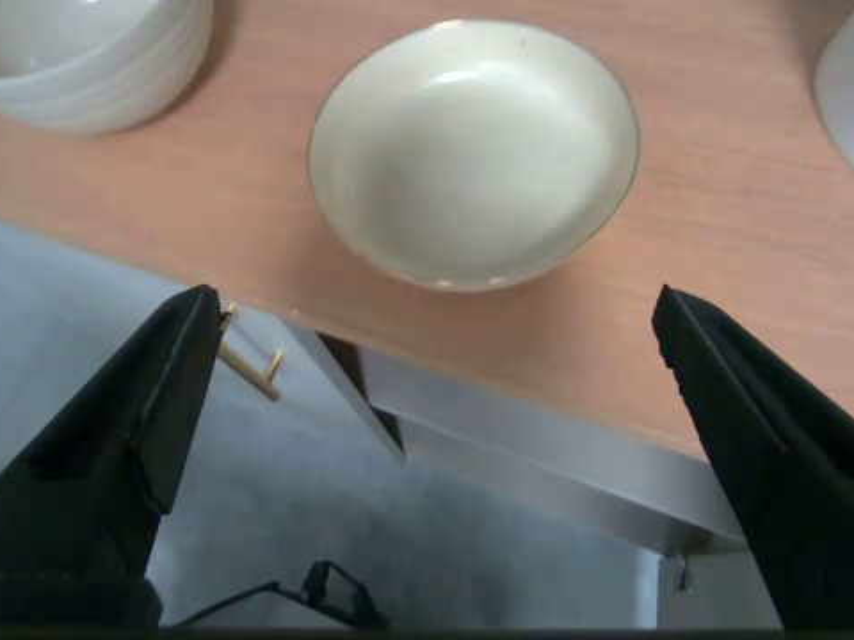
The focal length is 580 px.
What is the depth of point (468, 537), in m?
0.93
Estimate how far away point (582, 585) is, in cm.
87.6
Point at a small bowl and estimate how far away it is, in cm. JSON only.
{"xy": [474, 143], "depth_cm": 29.8}
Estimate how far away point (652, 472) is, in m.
0.54
